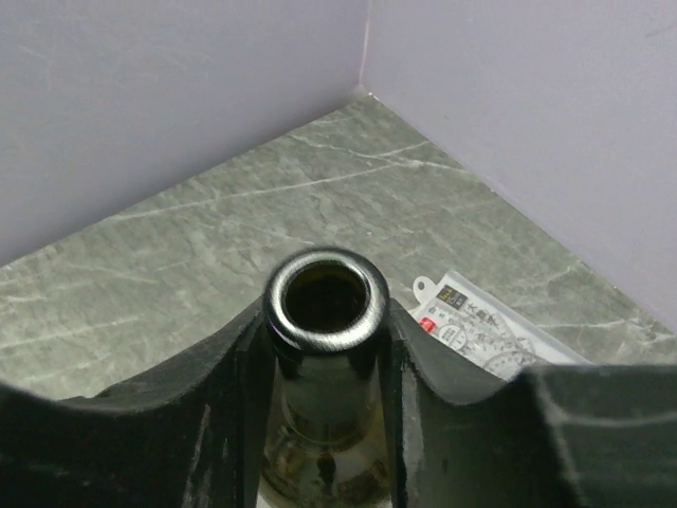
> What depth does the camera see the point at 317,400 at? Tell me briefly.
I'd say 13.2 cm.
> Depth of the point at 676,162 from the viewer? Tell me briefly.
Close to 36.3 cm.
> How much farther off is the point at 467,113 than the point at 537,300? Tell me briefly.
Something like 7.6 cm.
> Now find how far the point at 537,300 is from the point at 617,313. Tell me briefly.
Close to 7.7 cm.
